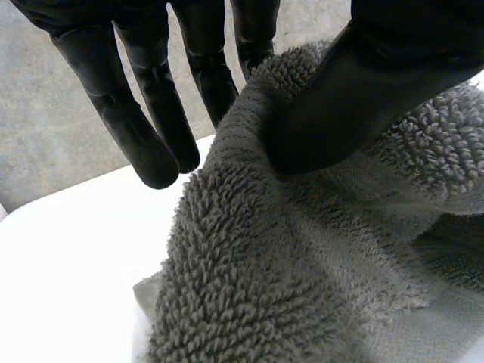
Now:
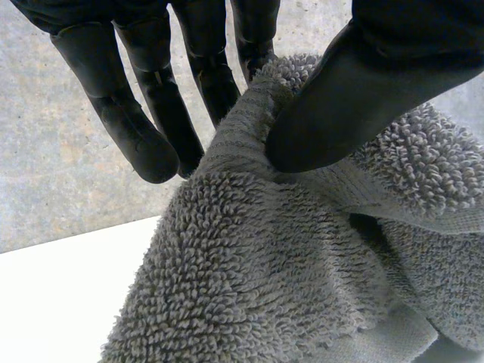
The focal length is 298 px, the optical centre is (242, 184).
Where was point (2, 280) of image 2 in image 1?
[73, 204]
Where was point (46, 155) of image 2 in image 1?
[80, 104]
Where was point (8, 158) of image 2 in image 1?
[52, 110]
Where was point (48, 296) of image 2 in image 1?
[107, 210]
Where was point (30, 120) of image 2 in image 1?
[61, 75]
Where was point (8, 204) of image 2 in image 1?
[62, 149]
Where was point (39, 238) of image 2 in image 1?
[91, 174]
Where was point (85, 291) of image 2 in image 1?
[133, 204]
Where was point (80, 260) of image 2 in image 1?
[125, 185]
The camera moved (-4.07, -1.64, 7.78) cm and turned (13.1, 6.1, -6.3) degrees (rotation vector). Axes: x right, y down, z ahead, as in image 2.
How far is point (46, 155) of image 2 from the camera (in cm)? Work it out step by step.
Same point in image 1: (80, 104)
Lens distortion: small
With the camera's turn undone = (80, 104) rotated by (-13.1, -6.1, 6.3) degrees = (51, 152)
Disparity in x = 51 - 46 = 5 px, too small to triangulate
Estimated depth ≈ 50.8 cm
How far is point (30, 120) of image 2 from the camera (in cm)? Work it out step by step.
Same point in image 1: (61, 75)
Lens distortion: small
With the camera's turn undone = (61, 75) rotated by (-13.1, -6.1, 6.3) degrees = (38, 122)
Disparity in x = 38 - 30 = 8 px, too small to triangulate
Estimated depth ≈ 49.1 cm
